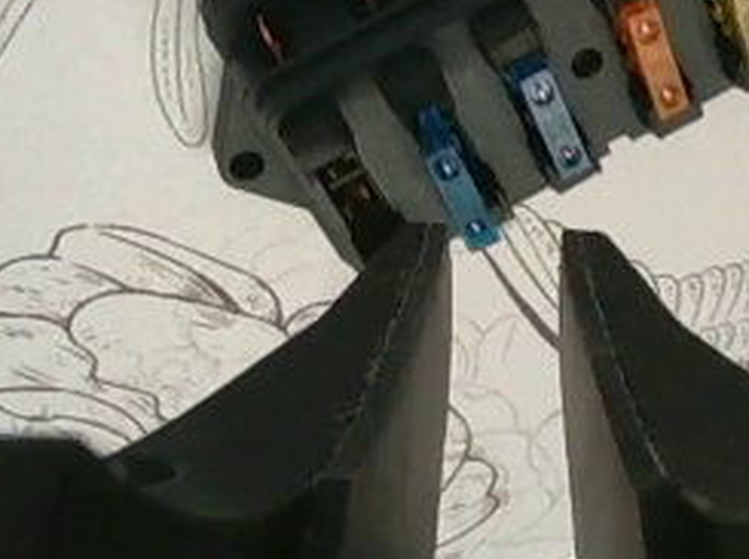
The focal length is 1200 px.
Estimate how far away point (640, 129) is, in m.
0.186
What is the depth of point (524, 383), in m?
0.244
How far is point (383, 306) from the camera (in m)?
0.111
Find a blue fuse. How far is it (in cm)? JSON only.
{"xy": [441, 148], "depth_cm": 16.7}
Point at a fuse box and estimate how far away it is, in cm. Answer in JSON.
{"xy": [441, 56], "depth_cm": 16.9}
